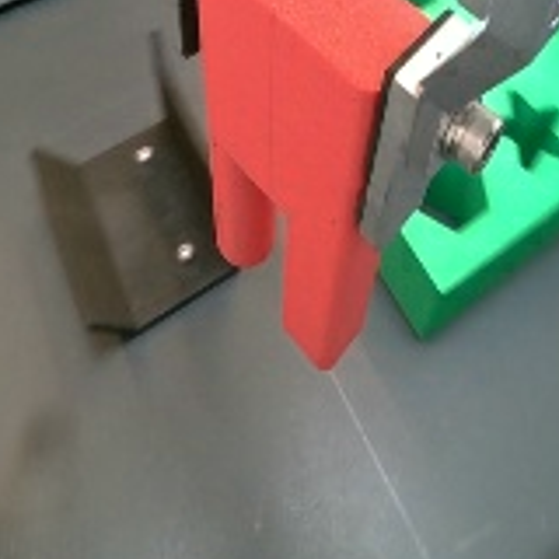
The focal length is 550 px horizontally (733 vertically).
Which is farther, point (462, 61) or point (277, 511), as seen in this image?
point (277, 511)

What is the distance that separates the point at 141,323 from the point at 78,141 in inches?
5.55

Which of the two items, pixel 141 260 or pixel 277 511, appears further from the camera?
pixel 141 260

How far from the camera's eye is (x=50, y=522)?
12.53 inches

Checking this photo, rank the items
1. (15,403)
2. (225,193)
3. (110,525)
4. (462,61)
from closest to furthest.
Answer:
(462,61) < (225,193) < (110,525) < (15,403)

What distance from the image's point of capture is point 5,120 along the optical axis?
0.431 meters

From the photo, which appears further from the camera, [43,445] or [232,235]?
[43,445]

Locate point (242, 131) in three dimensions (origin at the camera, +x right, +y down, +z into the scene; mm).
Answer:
(-11, -32, 156)

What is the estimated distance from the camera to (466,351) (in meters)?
0.371

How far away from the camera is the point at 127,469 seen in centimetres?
33.1

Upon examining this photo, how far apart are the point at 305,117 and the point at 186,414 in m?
0.243

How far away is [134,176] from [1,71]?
0.160 meters

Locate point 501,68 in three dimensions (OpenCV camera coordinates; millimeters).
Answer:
(40, -29, 98)

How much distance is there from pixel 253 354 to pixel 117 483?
0.336 feet

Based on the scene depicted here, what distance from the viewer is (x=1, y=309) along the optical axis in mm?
368

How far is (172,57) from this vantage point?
0.467 m

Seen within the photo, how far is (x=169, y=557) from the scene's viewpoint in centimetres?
31.5

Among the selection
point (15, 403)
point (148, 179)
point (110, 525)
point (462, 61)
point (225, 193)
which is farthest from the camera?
point (148, 179)

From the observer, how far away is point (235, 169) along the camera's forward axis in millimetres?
178

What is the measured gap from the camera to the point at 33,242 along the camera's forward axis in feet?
1.275

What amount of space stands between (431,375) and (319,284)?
221 mm

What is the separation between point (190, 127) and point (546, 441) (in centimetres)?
27.0

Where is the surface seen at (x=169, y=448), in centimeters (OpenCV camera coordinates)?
(-6.7, 7.7, 33.8)
